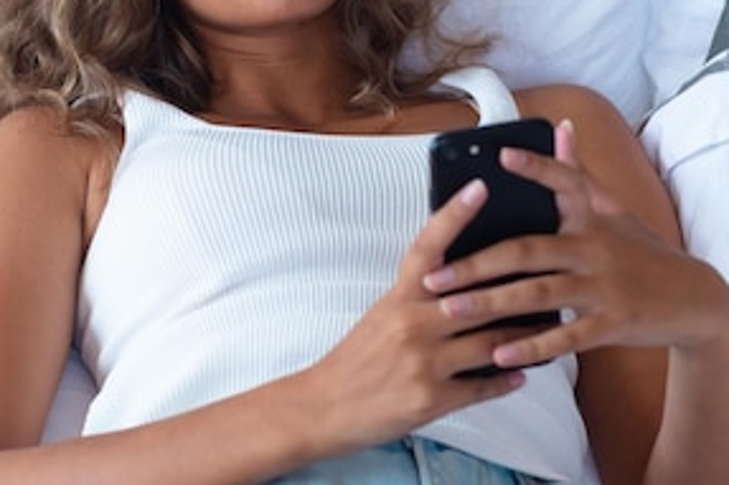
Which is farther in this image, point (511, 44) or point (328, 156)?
point (511, 44)

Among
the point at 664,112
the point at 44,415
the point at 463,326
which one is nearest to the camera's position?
the point at 463,326

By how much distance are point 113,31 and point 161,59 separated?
52 millimetres

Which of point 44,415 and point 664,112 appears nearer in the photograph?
point 44,415

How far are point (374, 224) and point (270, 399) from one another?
9.4 inches

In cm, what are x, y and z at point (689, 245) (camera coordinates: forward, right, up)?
(160, 25, 0)

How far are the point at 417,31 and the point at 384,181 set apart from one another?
9.5 inches

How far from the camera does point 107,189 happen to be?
148 centimetres

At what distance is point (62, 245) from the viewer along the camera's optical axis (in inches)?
56.6

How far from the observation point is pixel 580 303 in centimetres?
117

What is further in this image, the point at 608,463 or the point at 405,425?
the point at 608,463

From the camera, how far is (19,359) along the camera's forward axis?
4.49 feet

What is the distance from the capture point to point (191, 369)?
1330 millimetres

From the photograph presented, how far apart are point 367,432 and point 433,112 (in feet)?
1.48

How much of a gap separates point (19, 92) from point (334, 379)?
0.48m

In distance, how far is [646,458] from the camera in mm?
1475

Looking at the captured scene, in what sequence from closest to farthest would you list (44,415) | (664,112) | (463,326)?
(463,326) < (44,415) < (664,112)

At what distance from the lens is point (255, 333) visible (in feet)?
4.40

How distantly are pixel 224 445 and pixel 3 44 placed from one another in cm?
52

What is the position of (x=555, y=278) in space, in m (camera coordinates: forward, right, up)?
(1.17, 0.11, -0.02)

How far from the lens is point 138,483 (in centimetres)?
124

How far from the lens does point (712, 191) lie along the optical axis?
5.22 ft

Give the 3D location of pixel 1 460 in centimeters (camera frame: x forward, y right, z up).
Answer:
(128, -23, -14)
